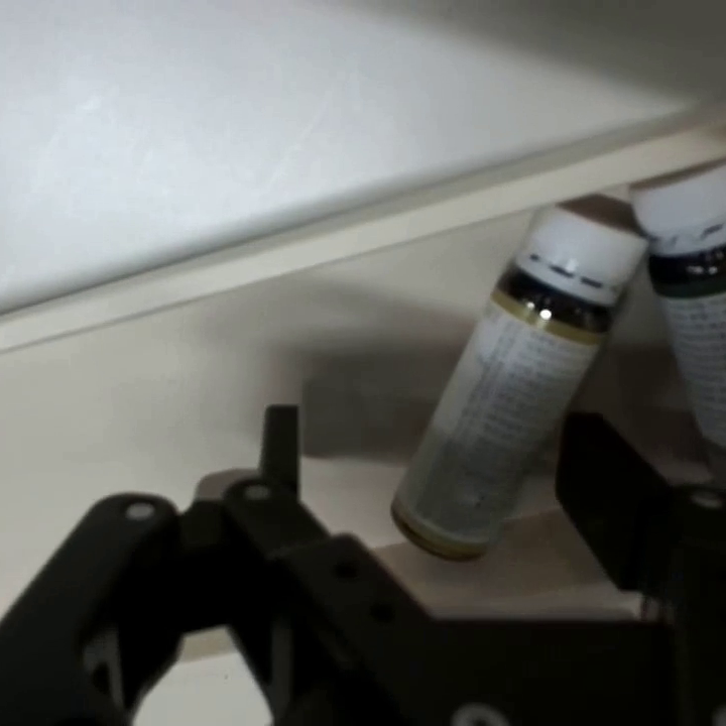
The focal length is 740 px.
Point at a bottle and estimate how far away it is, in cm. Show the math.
Position in the image: (550, 311)
Edges: (426, 550), (609, 198)
Span in the image = √((609 − 426)² + (550 − 198)²) = 397 px
Real span ≈ 8.3 cm
Distance = focal length × real span / span in the image = 740 × 8.3 / 397 = 15.5 cm
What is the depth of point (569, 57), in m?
0.146
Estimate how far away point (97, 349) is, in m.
0.176
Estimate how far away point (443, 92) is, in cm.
15.0
